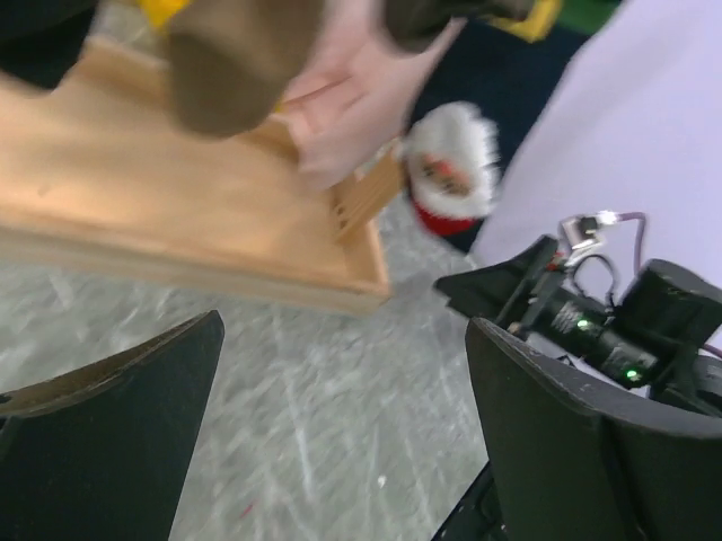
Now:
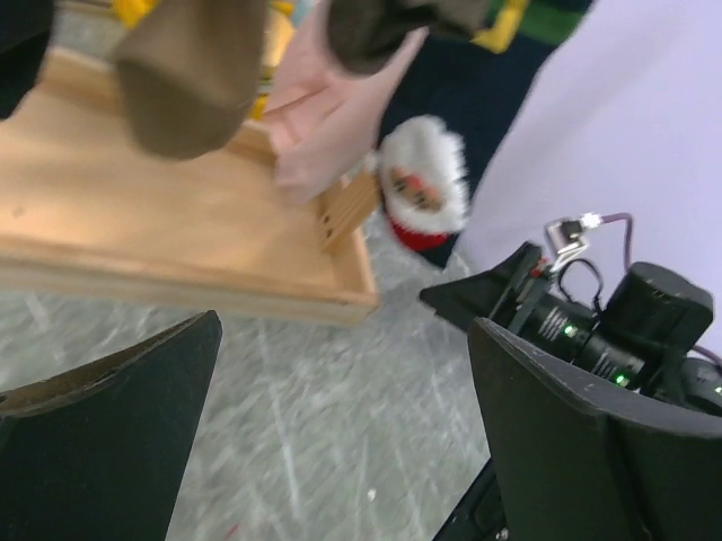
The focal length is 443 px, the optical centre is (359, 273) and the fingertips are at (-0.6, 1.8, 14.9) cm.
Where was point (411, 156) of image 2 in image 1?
[441, 141]
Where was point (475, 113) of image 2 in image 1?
[510, 100]
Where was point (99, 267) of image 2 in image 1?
[122, 247]
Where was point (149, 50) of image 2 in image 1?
[208, 21]
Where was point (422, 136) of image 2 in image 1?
[454, 123]
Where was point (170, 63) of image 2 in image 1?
[229, 33]
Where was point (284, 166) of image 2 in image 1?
[309, 152]
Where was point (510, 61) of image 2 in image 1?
[543, 50]
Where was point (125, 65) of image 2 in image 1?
[179, 39]
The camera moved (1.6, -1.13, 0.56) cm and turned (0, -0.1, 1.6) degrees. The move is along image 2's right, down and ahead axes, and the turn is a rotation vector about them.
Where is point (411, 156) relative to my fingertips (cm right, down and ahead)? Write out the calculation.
Same point in image 1: (441, 141)
Lens distortion: small
With the camera's turn undone = (441, 141) rotated by (0, 0.1, -1.6) degrees = (438, 139)
Disparity in x = 438 - 411 = 27 px
Pixels from centre = 438 - 359 = 79 px
Depth = (focal length * move right - pixels from centre * move ahead) / disparity = (443 * 1.6 - 79 * 0.56) / 27 = (708.8 - 44.24) / 27 = 664.56 / 27 = 24.6 cm
Right of the camera = (x - centre x) * depth / focal length = (411 - 359) * 24.6 / 443 = 2.9 cm
Down from the camera = (y - centre y) * depth / focal length = (156 - 273) * 24.6 / 443 = -6.5 cm
From the fingertips = (right, down, depth) - fingertips = (2.9, -6.5, 24.6) - (-0.6, 1.8, 14.9) = (3.5, -8.3, 9.7) cm
Would the fingertips close on that exact spot? no
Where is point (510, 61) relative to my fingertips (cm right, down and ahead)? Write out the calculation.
Same point in image 1: (543, 50)
Lens distortion: small
With the camera's turn undone = (543, 50) rotated by (0, 0.1, -1.6) degrees = (538, 45)
Disparity in x = 538 - 510 = 28 px
Pixels from centre = 538 - 359 = 179 px
Depth = (focal length * move right - pixels from centre * move ahead) / disparity = (443 * 1.6 - 179 * 0.56) / 28 = (708.8 - 100.24) / 28 = 608.56 / 28 = 21.7 cm
Right of the camera: about 7.5 cm
Down from the camera: about -10.6 cm
From the fingertips = (right, down, depth) - fingertips = (7.5, -10.6, 21.7) - (-0.6, 1.8, 14.9) = (8.1, -12.4, 6.8) cm
Would the fingertips close on that exact spot? no
